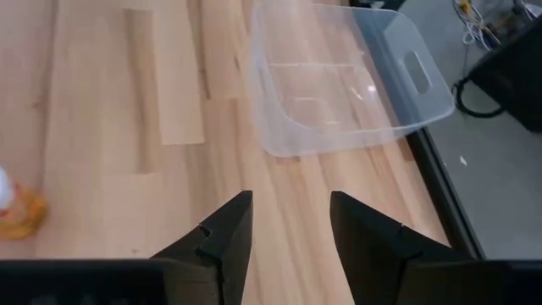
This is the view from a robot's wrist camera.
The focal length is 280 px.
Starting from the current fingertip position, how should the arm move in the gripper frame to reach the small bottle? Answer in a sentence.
Relative to the jaws and in their own frame, the small bottle is 17.4 cm left, 4.0 cm down and 6.1 cm forward.
